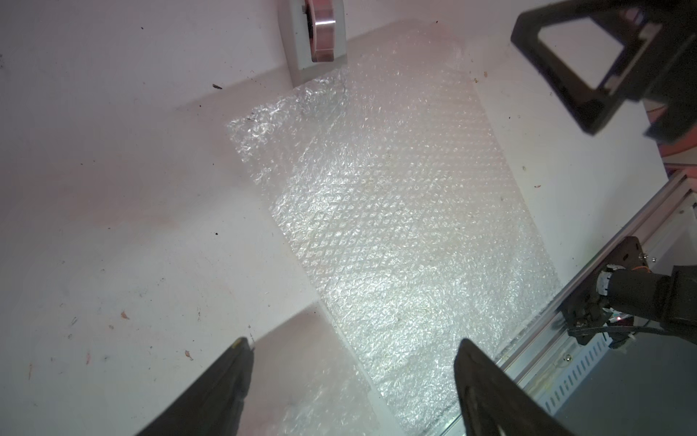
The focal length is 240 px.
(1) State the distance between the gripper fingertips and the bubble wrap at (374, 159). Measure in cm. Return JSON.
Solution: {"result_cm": 22.0}
